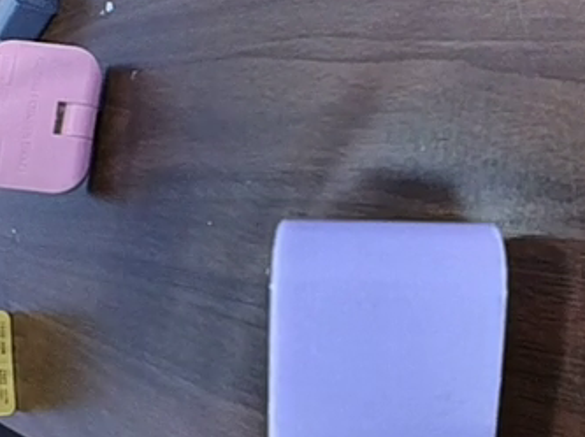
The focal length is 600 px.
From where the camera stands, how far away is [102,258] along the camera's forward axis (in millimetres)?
244

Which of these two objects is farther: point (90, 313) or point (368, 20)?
point (90, 313)

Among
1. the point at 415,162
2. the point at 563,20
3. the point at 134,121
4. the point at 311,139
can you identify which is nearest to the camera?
the point at 563,20

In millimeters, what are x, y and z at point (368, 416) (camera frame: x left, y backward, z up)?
(-9, -72, -25)

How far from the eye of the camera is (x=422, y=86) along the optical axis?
143 millimetres

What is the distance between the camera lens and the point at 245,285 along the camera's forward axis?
0.180m

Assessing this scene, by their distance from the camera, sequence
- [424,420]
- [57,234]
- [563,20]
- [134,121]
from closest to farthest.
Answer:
[424,420]
[563,20]
[134,121]
[57,234]

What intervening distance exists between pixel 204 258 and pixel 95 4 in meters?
0.167

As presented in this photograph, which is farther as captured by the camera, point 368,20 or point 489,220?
point 368,20

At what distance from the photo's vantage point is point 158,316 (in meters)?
0.210

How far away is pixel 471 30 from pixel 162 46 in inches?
5.35

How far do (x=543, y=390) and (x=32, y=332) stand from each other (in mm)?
265

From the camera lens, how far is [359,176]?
0.153m

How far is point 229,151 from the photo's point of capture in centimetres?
19.2

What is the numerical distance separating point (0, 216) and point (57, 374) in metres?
0.127

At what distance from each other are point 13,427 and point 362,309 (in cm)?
31.7

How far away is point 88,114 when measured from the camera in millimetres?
250

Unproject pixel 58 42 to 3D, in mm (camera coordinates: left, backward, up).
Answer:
(132, -309, 98)

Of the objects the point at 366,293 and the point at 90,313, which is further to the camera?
the point at 90,313

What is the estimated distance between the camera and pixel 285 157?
6.82 inches

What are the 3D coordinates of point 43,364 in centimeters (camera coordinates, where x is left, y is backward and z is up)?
(13.0, -28.4, -7.3)

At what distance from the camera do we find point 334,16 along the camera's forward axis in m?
0.165

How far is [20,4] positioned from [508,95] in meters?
0.287
